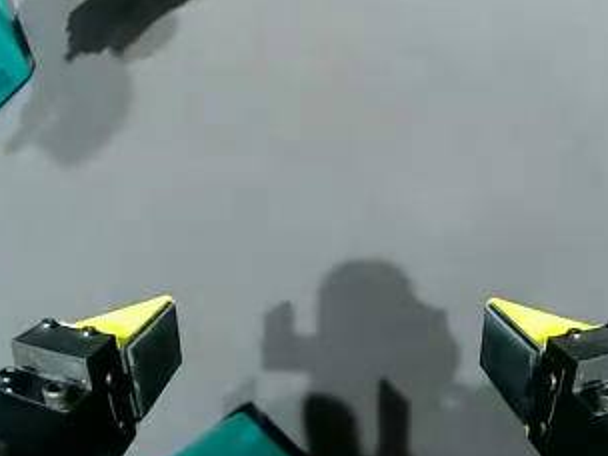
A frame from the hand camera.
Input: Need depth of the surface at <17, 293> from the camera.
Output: The surface at <17, 293> sits 0.323m from the camera.
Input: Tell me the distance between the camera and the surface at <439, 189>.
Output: The surface at <439, 189> appears at a camera distance of 0.316m.
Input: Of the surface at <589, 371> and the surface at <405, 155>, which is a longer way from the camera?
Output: Of the two, the surface at <589, 371> and the surface at <405, 155>, the farther is the surface at <405, 155>.
